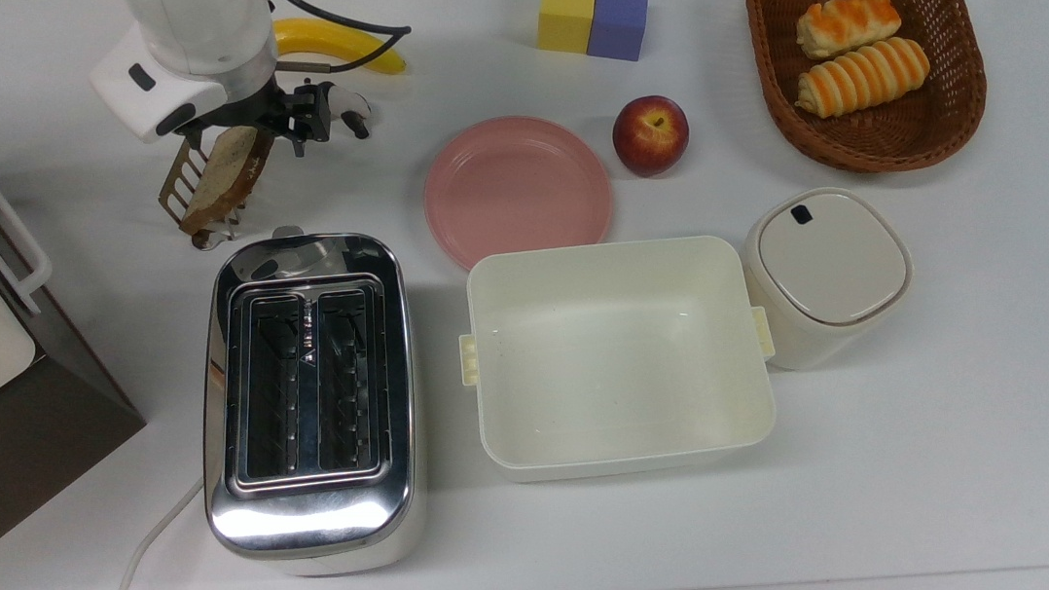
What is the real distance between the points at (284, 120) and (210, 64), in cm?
16.8
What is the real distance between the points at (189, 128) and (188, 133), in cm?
1.6
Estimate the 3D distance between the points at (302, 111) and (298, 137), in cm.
4.2
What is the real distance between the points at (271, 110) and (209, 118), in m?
0.056
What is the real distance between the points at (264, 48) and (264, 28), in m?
0.016
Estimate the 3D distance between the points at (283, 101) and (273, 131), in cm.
3.6
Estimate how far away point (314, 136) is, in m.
0.769
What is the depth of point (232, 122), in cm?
68.6
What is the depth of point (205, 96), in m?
0.614
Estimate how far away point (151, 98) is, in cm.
60.3
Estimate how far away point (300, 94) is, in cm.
72.7
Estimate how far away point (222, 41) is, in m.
0.568
